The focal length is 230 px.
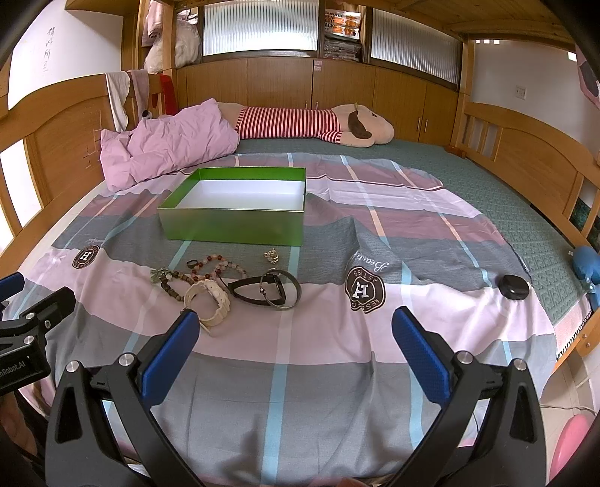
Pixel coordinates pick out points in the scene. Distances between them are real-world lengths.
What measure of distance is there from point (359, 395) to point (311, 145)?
3.241ft

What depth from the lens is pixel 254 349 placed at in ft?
0.822

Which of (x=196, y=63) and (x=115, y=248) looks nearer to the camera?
(x=115, y=248)

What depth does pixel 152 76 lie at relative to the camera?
2.491 ft

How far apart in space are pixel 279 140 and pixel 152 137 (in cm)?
59.5

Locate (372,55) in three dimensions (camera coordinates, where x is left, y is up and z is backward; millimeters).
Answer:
(-466, 1152, -1002)

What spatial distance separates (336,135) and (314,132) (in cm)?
11.3

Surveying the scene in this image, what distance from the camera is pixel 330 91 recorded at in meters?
1.131

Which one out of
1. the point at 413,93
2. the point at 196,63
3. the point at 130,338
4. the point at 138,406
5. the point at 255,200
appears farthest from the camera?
the point at 413,93

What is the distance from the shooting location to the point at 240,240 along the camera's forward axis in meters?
0.400

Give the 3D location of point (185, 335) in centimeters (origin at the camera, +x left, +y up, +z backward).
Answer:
(4.9, -4.0, -8.8)

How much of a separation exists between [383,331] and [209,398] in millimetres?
227

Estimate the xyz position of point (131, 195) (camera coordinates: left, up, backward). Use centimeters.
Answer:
(50.5, 14.7, -56.2)

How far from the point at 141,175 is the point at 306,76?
40.73 inches

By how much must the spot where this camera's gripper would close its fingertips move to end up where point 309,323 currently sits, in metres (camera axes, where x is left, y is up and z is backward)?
(-0.016, -0.065, -0.151)

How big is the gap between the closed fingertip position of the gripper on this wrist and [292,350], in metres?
0.151

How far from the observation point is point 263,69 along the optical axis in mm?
1028

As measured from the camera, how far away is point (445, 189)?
0.621m

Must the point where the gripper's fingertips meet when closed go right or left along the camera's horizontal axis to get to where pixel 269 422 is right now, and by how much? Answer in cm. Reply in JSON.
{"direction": "left", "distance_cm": 2.9}

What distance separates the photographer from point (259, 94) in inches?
44.31

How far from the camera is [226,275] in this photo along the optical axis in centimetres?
34.4

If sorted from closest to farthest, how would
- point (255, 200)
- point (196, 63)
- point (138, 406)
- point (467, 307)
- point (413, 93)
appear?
point (138, 406), point (467, 307), point (255, 200), point (196, 63), point (413, 93)

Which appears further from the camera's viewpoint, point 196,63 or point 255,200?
point 196,63

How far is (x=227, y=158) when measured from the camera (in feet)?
2.617

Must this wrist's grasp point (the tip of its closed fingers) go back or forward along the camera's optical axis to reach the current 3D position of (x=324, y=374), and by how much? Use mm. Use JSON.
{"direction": "forward", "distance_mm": 99}

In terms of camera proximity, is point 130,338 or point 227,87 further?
point 227,87

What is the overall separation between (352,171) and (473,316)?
0.572 m
